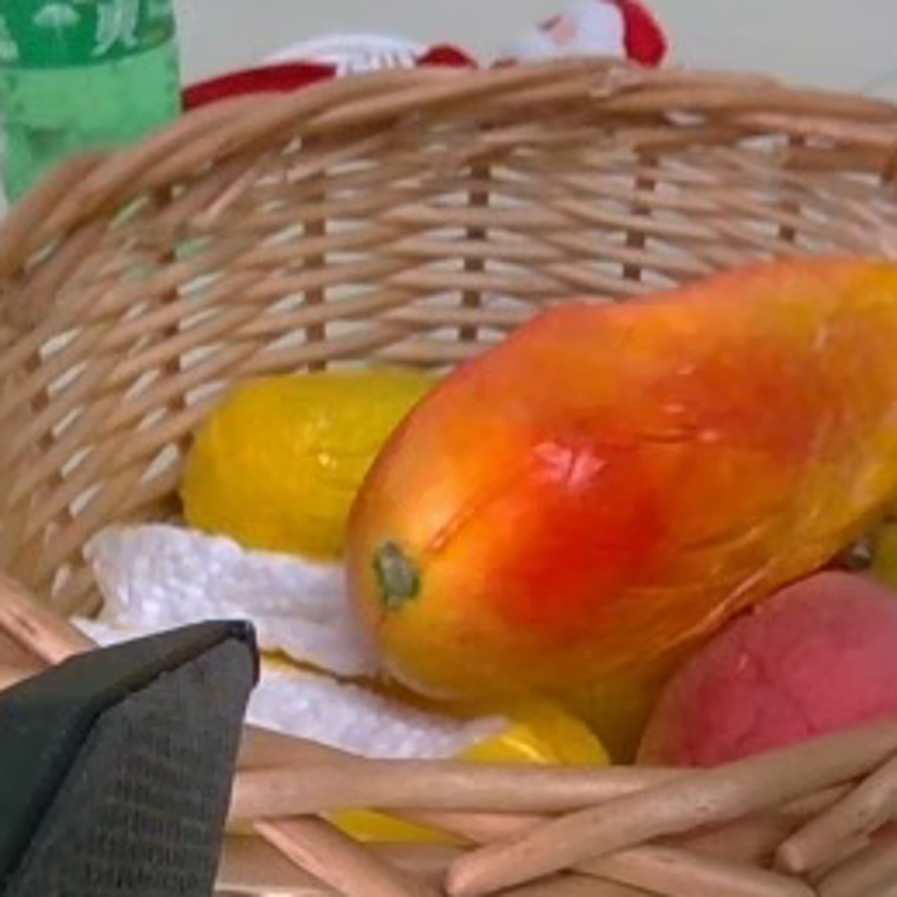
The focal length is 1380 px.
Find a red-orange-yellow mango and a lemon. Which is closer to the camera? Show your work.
Red-orange-yellow mango: pixel (656, 465), depth ~ 19.3 cm
Lemon: pixel (292, 448), depth ~ 26.5 cm
Depths: 19.3 < 26.5
Closer: red-orange-yellow mango
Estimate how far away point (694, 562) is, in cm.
20.0
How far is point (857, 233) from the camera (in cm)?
26.3
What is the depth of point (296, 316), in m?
0.28
